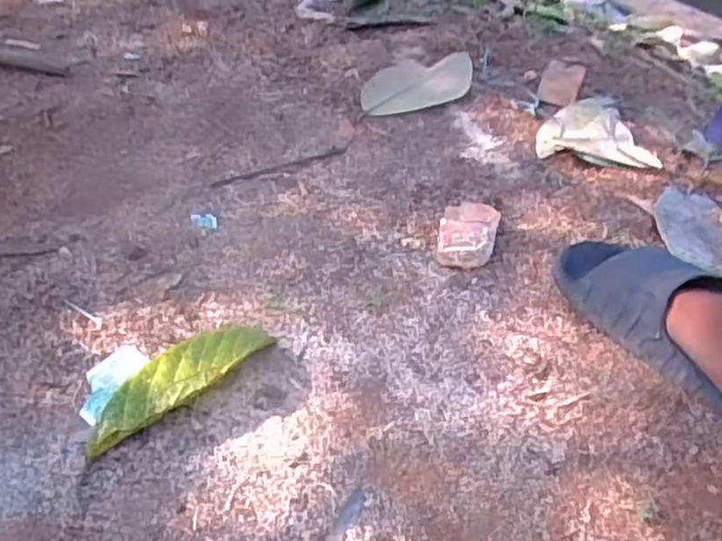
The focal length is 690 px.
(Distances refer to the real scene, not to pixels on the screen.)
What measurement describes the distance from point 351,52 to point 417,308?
0.587m

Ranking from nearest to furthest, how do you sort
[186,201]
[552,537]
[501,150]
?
[552,537] < [186,201] < [501,150]

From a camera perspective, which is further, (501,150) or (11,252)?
(501,150)

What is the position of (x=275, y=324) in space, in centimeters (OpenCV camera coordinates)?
(-8.1, 5.1, 65.6)

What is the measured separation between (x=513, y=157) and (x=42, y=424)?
0.656m

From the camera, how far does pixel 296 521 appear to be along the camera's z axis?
0.511 metres

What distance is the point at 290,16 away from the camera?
1236 millimetres

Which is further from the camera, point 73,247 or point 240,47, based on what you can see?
point 240,47

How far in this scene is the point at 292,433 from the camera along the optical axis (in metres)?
0.569

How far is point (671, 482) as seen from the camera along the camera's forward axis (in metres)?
0.557

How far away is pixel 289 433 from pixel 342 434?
43 mm

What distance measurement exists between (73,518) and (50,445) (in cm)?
7.0

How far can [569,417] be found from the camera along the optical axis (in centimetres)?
59.9

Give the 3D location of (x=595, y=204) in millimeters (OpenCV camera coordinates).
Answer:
(290, -82, 863)

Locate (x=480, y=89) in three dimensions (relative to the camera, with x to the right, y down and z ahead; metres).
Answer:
(0.186, -0.282, 1.086)

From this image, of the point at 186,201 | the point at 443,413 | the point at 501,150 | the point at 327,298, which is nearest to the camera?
the point at 443,413

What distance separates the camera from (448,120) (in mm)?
1008

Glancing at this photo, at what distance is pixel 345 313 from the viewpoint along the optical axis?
0.677m

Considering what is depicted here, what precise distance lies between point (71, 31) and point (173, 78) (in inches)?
9.11

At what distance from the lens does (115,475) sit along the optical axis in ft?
1.754

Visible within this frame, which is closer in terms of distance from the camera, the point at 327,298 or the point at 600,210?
the point at 327,298

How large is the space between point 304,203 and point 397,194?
0.384 ft

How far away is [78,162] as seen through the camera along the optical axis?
0.842m
